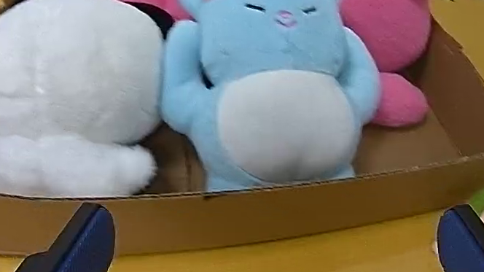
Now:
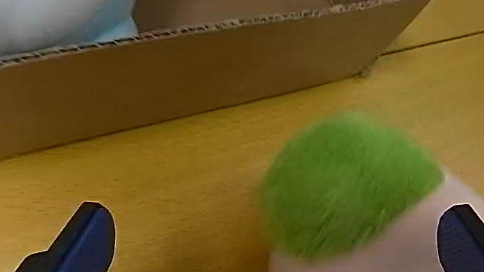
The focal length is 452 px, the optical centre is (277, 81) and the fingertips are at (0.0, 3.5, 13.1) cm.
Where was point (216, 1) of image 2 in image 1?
[390, 153]
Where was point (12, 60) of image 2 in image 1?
[296, 185]
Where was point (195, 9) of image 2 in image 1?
[379, 158]
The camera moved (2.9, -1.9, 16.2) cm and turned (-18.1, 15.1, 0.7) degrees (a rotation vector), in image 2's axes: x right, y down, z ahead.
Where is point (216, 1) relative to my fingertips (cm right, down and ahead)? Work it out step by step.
Match in image 1: (390, 153)
Lens distortion: too large to triangulate
Estimated depth ~ 26.2 cm
Right of the camera = (x - centre x) * depth / focal length = (216 - 277) * 26.2 / 452 = -3.5 cm
Down from the camera = (y - centre y) * depth / focal length = (1 - 81) * 26.2 / 452 = -4.6 cm
From the fingertips = (right, down, depth) - fingertips = (-3.5, -4.6, 26.2) - (0.0, 3.5, 13.1) = (-3.5, -8.1, 13.1) cm
Would closing now pinch that exact spot? no
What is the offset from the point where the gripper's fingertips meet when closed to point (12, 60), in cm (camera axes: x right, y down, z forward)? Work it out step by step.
Match in image 1: (296, 185)
Lens distortion: too large to triangulate
Estimated depth ~ 12.4 cm
Right of the camera ~ -8.3 cm
Down from the camera ~ -0.6 cm
From the fingertips = (right, down, depth) - fingertips = (-8.3, -0.6, 12.4) - (0.0, 3.5, 13.1) = (-8.3, -4.1, -0.7) cm
Would closing now pinch that exact spot? no
